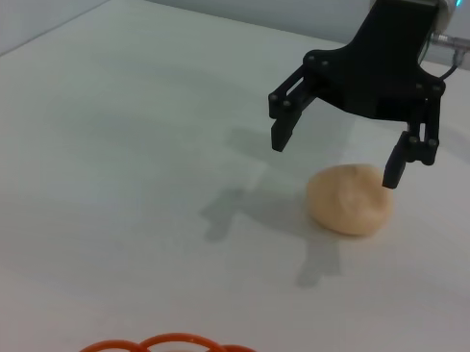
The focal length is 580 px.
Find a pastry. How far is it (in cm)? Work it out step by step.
Position in the image: (350, 198)
Edges: (306, 200), (392, 200)
Size in the image = 392 − 306 = 86 px
Actual size ≈ 6.4 cm
Distance = focal length × actual size / size in the image = 580 × 6.4 / 86 = 43.2 cm
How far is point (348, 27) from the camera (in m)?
0.89
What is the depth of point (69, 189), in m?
0.47
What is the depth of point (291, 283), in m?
0.41
